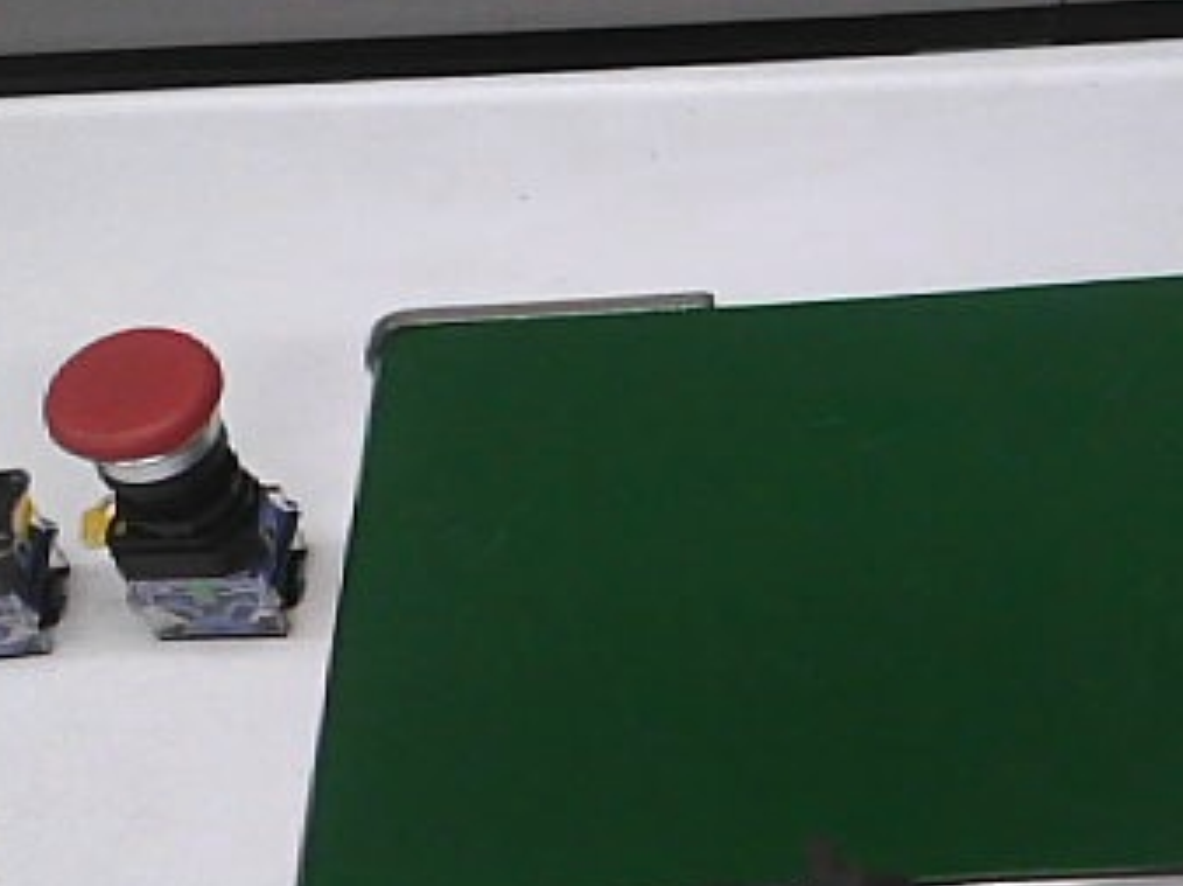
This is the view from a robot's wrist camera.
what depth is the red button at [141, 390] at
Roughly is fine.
It's roughly 38 centimetres from the lens.
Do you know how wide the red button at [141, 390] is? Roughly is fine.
4 centimetres wide.
